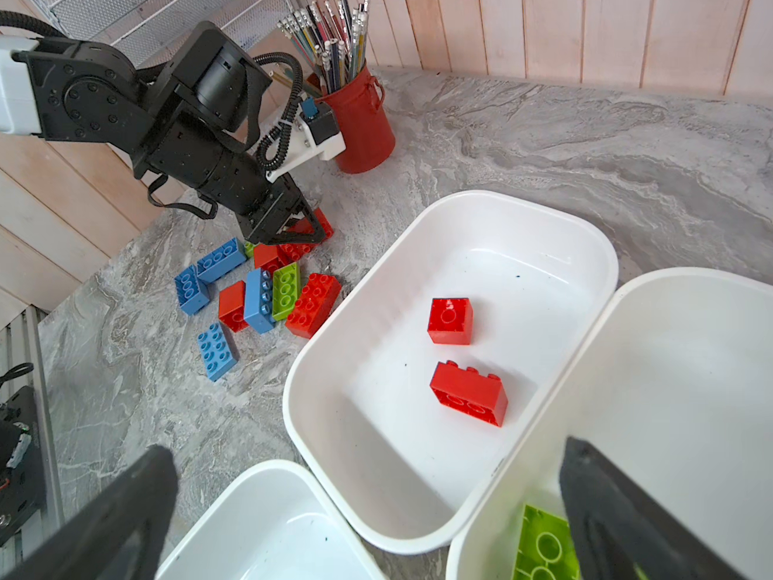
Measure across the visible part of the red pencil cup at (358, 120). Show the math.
True size ≈ 11.3 cm
Edge pixels: (349, 83), (370, 169)
Size in the image = sqrt((370 - 349)^2 + (169 - 83)^2) = 89 px
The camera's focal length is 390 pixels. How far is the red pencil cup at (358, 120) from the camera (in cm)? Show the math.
Distance from the camera = focal length * true size / size in the image = 390 * 11.3 / 89 = 49.5 cm
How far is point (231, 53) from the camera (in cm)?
32.2
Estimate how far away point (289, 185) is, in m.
0.403
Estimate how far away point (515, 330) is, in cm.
32.5
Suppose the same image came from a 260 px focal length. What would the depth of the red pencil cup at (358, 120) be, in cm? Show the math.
Distance from the camera = focal length * true size / size in the image = 260 * 11.3 / 89 = 33.0 cm
